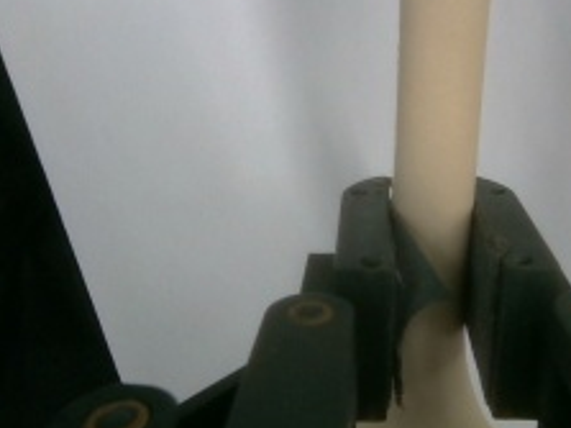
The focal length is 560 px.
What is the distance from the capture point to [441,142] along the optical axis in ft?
0.28

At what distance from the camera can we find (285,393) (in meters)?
0.06

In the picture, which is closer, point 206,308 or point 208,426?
point 208,426

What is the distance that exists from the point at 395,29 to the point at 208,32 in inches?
1.96

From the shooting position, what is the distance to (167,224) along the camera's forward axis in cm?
15.4

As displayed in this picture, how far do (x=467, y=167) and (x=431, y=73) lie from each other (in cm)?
1.7

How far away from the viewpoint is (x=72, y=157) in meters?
0.16

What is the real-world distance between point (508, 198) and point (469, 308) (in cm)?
2.1

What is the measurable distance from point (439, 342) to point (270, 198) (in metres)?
0.07

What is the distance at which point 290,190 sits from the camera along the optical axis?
0.15 metres

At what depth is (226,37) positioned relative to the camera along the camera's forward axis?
150 millimetres

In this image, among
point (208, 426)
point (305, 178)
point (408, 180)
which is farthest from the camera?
point (305, 178)

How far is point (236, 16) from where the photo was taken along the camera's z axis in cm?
14.9

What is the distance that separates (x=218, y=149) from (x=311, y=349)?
94mm

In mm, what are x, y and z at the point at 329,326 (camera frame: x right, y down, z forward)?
(6, 14, 70)

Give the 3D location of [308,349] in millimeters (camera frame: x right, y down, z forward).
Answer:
(3, 16, 66)

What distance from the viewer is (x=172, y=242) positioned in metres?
0.15

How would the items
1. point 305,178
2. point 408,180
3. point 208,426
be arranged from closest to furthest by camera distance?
1. point 208,426
2. point 408,180
3. point 305,178

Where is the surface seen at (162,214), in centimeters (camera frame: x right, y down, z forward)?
(-3.2, 0.0, 15.4)

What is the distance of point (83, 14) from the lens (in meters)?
0.15

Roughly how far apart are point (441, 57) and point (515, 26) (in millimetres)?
75

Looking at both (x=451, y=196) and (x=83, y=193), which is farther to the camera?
(x=83, y=193)

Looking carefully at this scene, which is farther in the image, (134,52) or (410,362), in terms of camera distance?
(134,52)
